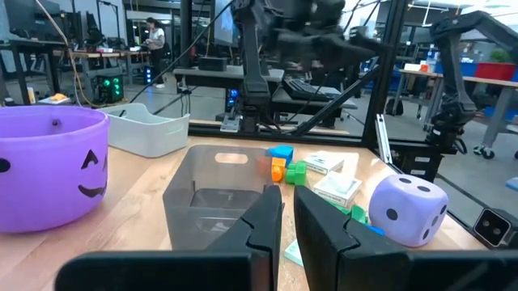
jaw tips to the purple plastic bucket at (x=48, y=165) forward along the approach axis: 17.2 centimeters
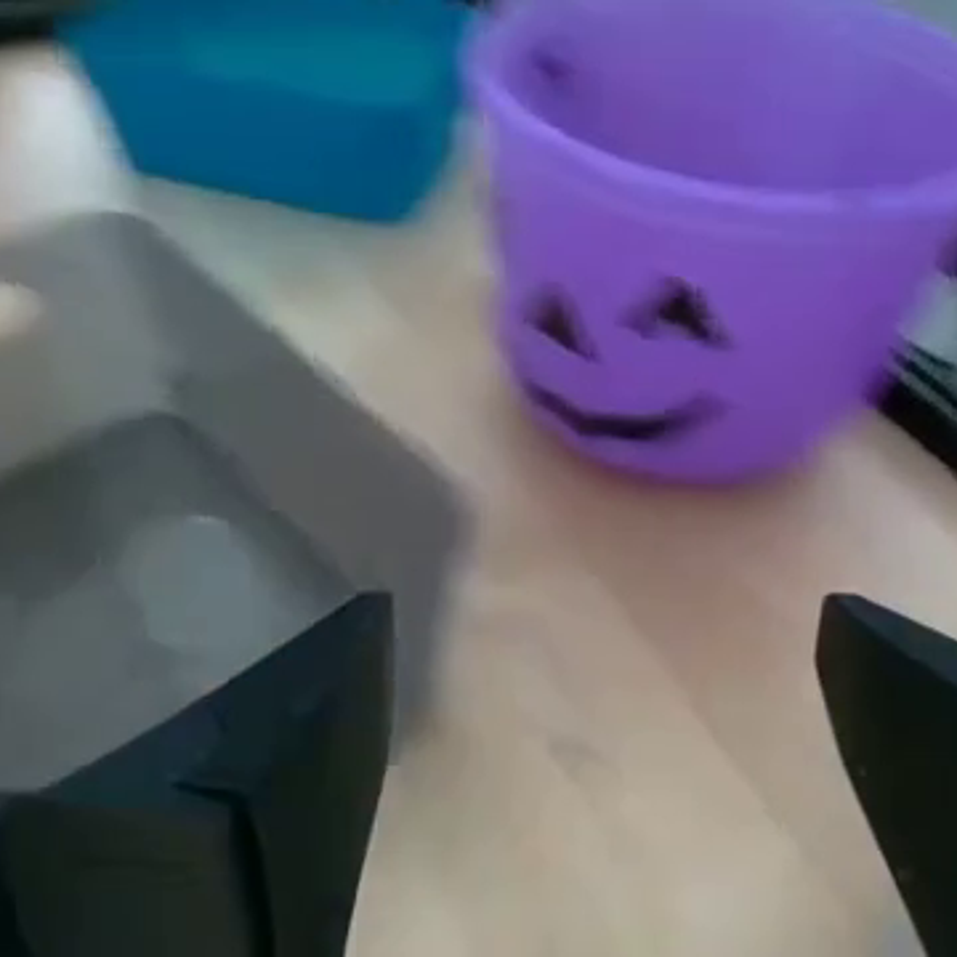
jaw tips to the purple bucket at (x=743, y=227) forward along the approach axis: 13.1 centimeters
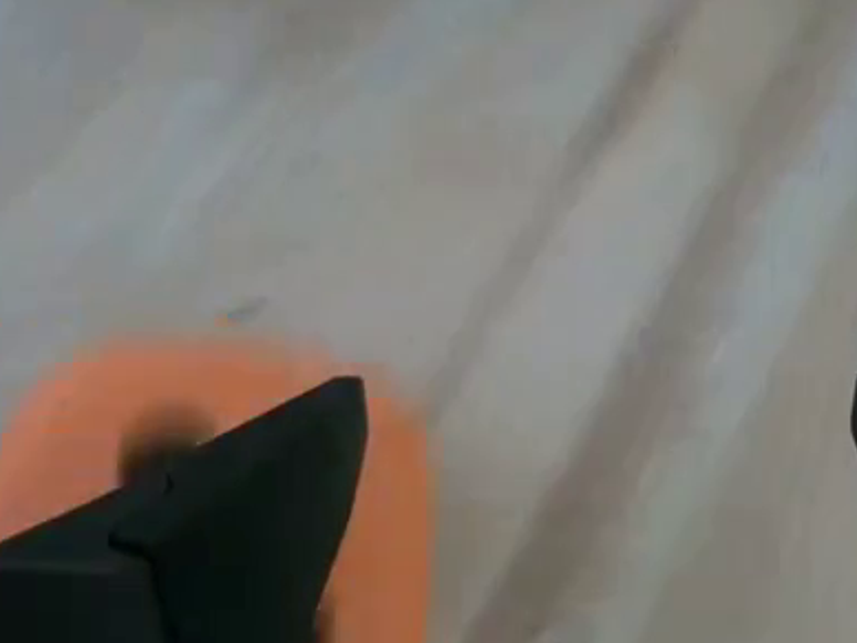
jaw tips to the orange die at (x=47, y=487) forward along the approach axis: 6.7 centimeters
